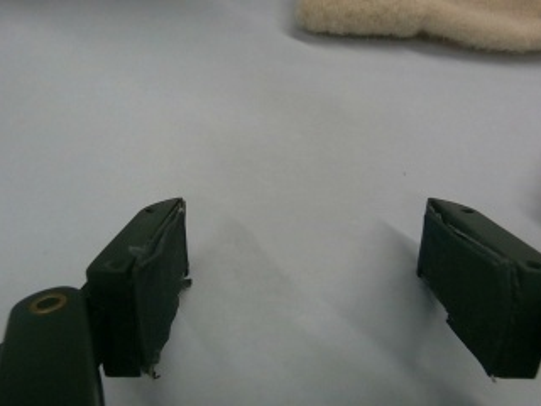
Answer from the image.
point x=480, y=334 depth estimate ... 2.7 in
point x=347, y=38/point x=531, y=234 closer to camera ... Point x=531, y=234
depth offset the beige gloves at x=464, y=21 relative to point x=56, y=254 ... 1.4 in
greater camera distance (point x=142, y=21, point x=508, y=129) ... Point x=142, y=21
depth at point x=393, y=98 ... 5.5 in
